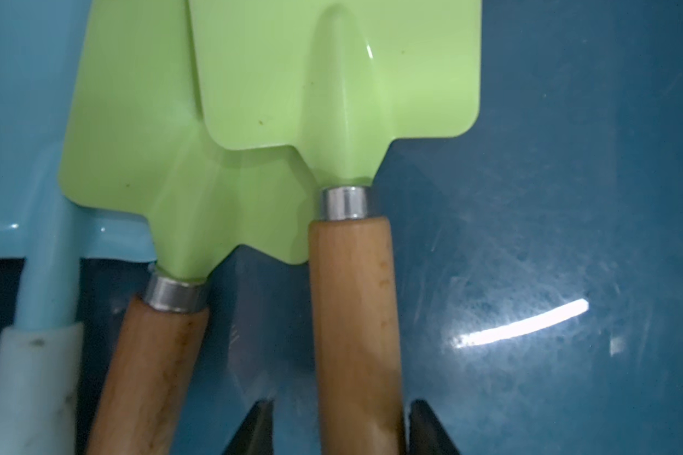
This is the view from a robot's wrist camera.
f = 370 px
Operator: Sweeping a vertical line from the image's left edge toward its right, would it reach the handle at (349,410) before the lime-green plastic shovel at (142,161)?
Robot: no
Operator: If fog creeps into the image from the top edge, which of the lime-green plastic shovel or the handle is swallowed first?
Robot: the lime-green plastic shovel
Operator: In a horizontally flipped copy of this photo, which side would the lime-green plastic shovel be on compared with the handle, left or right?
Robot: right
